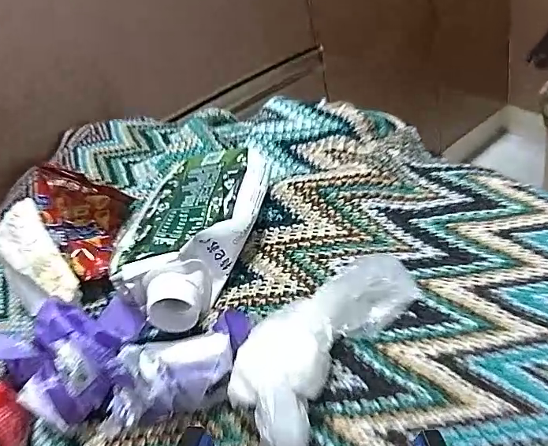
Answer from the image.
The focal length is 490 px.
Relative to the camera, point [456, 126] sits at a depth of 100 centimetres.
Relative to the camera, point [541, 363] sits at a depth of 17 centimetres.
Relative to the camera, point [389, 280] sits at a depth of 21 centimetres.
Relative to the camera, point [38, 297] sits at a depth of 25 centimetres.
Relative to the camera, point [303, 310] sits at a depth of 18 centimetres.
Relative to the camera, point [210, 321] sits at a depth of 23 centimetres.
